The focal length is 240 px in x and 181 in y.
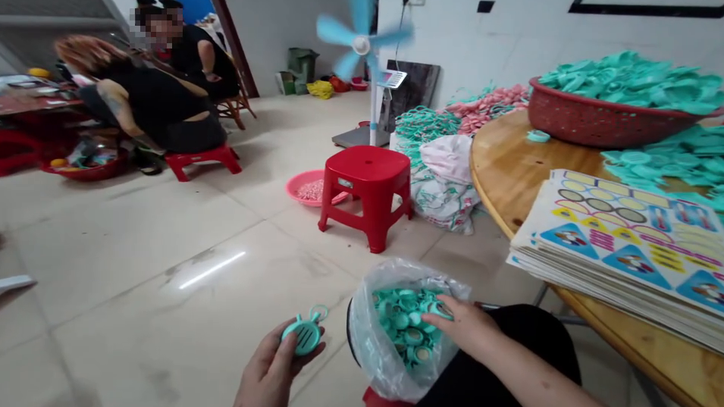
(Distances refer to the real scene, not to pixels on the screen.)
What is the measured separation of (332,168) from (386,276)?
0.535 metres

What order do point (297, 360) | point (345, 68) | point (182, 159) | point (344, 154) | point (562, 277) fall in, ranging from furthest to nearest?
point (182, 159) → point (345, 68) → point (344, 154) → point (297, 360) → point (562, 277)

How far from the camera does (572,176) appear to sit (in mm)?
380

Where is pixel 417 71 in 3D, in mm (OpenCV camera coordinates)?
(410, -1291, 1670)

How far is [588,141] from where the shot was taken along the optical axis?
504 mm

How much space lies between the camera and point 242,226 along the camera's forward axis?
1297 millimetres

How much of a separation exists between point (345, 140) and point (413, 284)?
169.6 centimetres

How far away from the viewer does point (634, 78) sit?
0.425 meters

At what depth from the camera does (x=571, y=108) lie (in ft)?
1.527

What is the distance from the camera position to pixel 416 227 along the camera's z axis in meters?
1.272

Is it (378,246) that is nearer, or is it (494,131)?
(494,131)

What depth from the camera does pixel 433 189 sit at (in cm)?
118.2

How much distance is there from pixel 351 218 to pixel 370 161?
1.032 ft

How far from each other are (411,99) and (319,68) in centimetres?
244.0

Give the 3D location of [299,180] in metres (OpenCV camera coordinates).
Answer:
(-0.392, -0.194, 1.548)

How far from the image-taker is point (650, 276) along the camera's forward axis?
0.225 m

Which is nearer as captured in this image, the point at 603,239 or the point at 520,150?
the point at 603,239

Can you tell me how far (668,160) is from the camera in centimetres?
44.2

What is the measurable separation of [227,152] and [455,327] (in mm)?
1788

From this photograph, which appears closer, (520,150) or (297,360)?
(297,360)

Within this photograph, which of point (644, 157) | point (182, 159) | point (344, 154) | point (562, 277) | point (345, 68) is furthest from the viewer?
point (182, 159)

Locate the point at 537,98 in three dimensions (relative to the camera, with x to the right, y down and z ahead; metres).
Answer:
(0.438, -0.348, 0.543)

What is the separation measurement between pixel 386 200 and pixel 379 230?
0.633 feet
